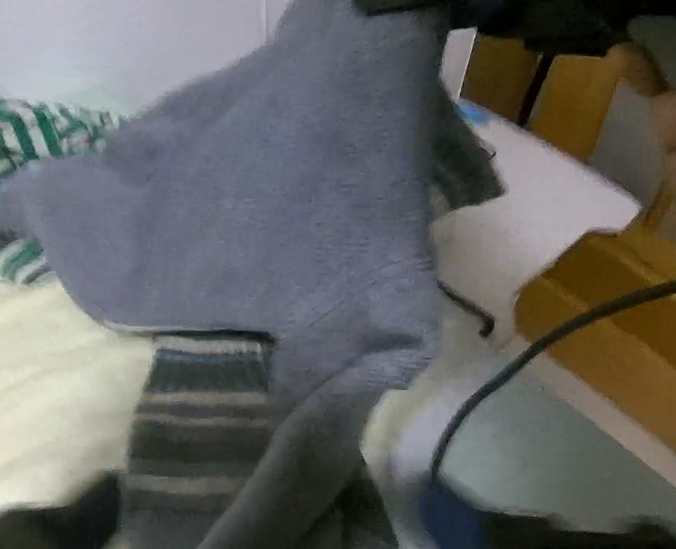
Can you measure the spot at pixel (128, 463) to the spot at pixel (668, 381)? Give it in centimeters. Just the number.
138.2
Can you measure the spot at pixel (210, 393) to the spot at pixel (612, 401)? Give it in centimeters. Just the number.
139.5
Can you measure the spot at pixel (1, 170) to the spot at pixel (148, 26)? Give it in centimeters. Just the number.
31.9
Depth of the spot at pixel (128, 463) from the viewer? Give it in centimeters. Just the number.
24.1
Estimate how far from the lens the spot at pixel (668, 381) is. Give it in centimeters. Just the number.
123.8
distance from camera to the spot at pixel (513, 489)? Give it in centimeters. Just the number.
28.2
